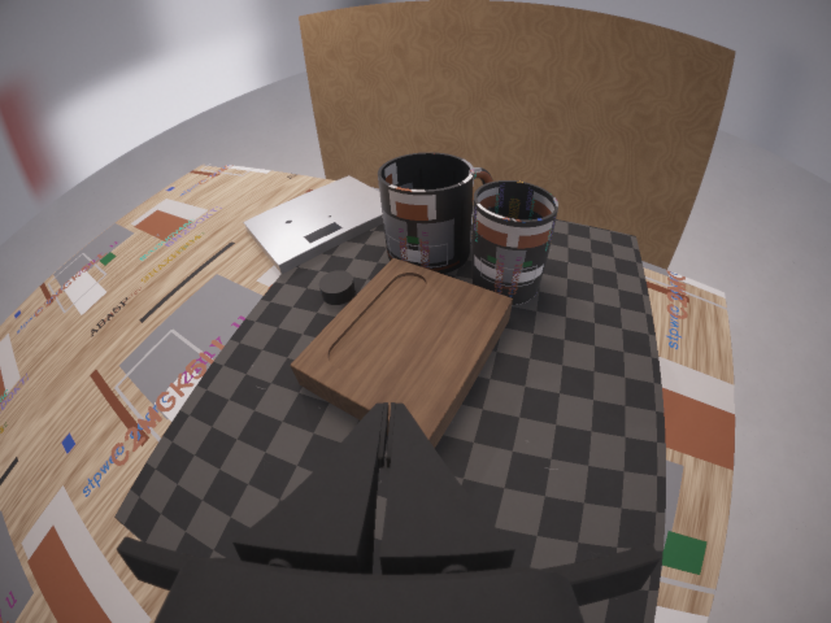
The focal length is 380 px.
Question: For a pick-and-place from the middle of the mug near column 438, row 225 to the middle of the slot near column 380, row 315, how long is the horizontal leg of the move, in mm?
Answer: 110 mm

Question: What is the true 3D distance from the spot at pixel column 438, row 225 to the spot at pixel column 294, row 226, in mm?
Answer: 167 mm

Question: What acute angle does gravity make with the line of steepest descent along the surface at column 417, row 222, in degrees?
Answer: 0 deg

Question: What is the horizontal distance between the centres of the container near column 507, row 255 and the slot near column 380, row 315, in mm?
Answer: 113 mm

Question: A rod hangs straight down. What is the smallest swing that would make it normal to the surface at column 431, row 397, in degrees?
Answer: 0 deg

